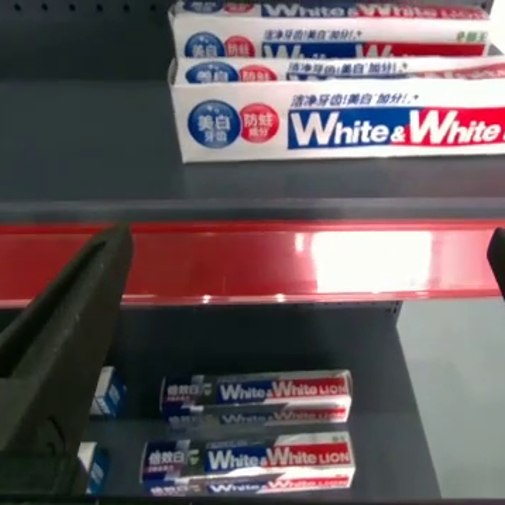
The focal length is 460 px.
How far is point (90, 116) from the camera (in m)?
0.29
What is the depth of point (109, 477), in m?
0.53
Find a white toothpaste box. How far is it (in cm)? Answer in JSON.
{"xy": [335, 28], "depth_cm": 29.9}
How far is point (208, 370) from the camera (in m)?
0.63
